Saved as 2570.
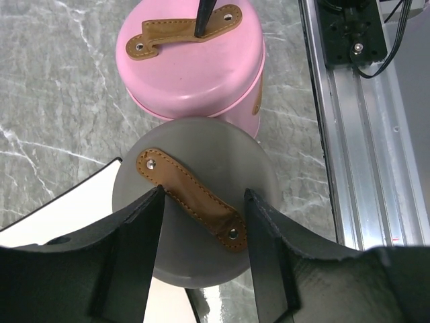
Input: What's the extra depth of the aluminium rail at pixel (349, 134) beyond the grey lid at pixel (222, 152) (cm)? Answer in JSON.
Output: {"value_cm": 14.9}
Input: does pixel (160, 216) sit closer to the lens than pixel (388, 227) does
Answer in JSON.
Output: {"value": true}
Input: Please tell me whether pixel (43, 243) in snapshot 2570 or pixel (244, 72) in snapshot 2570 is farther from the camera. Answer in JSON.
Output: {"value": "pixel (43, 243) in snapshot 2570"}
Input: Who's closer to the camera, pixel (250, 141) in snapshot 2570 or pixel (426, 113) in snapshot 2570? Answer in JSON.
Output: {"value": "pixel (250, 141) in snapshot 2570"}
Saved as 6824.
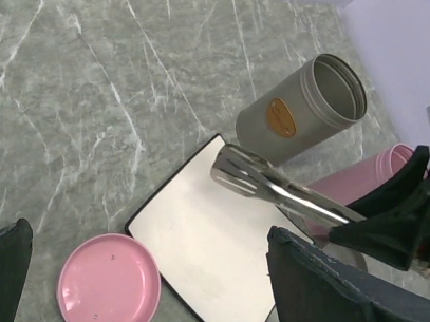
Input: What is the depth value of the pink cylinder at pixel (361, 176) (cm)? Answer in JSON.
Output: {"value_cm": 59.0}
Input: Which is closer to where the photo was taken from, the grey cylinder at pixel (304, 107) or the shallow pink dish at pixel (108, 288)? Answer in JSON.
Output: {"value": "shallow pink dish"}
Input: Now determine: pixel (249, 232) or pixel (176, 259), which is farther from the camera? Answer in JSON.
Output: {"value": "pixel (249, 232)"}
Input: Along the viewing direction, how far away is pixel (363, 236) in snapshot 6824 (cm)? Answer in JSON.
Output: {"value_cm": 43.8}
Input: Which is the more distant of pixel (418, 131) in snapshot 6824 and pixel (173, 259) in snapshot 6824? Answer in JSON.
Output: {"value": "pixel (418, 131) in snapshot 6824"}
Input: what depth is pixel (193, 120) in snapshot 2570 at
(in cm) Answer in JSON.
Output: {"value_cm": 16.6}
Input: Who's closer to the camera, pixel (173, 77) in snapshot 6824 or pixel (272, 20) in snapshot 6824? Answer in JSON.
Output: {"value": "pixel (173, 77) in snapshot 6824"}
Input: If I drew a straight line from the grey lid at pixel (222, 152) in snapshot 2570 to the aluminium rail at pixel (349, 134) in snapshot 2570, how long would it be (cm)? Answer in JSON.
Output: {"value_cm": 21.6}
